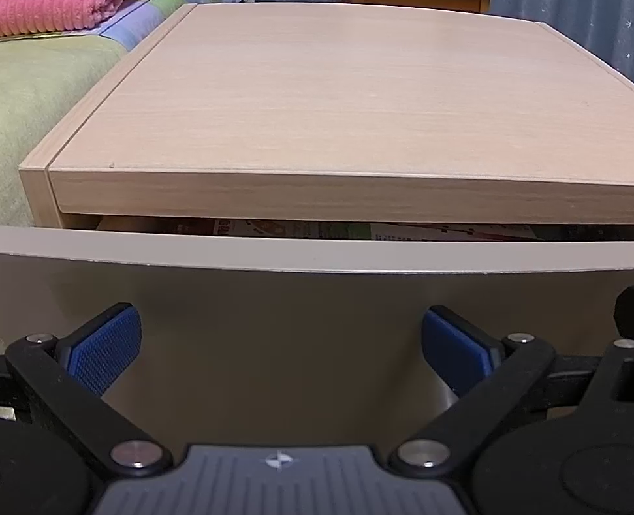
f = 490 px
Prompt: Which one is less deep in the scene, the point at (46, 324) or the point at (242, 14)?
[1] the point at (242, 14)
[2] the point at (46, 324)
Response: [2] the point at (46, 324)

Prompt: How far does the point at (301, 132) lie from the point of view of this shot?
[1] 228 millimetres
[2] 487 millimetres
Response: [1] 228 millimetres

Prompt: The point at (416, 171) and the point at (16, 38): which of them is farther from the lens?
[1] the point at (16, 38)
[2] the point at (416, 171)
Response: [1] the point at (16, 38)

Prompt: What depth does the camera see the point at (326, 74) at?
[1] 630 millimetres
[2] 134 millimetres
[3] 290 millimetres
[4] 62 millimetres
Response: [3] 290 millimetres

